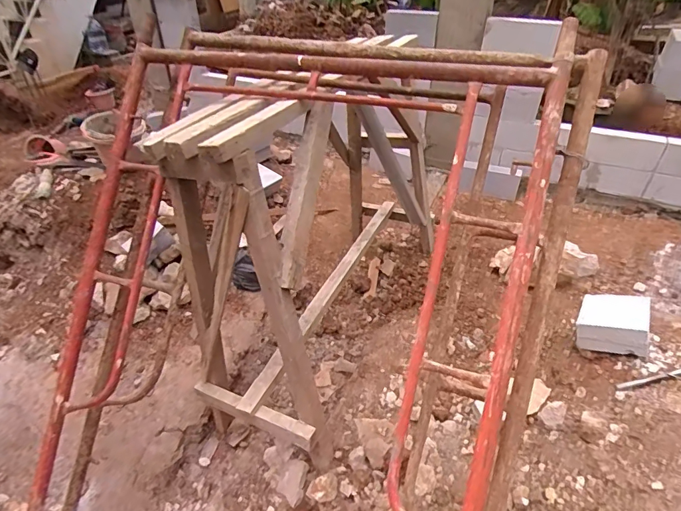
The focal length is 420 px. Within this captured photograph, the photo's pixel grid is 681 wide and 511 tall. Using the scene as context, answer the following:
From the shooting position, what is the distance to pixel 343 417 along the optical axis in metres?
1.655

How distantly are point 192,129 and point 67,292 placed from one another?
4.624 ft

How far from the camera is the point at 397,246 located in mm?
2668

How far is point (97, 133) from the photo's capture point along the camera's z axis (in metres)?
2.034

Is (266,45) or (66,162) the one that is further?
(66,162)

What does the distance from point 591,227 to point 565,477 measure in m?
1.464

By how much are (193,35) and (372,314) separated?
143.8 centimetres

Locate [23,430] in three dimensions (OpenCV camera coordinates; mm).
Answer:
(-1187, 655, 1590)

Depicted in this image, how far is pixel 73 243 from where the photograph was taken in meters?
2.196

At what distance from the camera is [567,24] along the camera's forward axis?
0.958 meters

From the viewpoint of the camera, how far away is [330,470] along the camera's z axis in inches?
57.90

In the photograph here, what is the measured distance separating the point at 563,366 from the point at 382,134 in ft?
4.159

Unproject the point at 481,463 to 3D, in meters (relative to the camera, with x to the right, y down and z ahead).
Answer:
(0.303, 0.446, 0.910)

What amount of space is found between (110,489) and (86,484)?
7.8cm

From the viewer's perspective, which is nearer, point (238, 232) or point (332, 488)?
point (238, 232)

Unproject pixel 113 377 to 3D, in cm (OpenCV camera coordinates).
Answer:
(-66.1, 35.7, 123.7)

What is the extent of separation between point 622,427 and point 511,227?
0.757 meters

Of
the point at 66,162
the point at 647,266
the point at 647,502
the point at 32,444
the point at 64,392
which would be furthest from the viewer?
the point at 66,162

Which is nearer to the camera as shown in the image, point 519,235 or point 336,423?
point 519,235

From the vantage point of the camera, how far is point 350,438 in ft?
5.134

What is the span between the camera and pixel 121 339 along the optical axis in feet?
4.140

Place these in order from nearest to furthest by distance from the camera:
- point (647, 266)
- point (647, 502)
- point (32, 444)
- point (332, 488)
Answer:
point (647, 502) < point (332, 488) < point (32, 444) < point (647, 266)

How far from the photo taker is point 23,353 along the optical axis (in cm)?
181.4
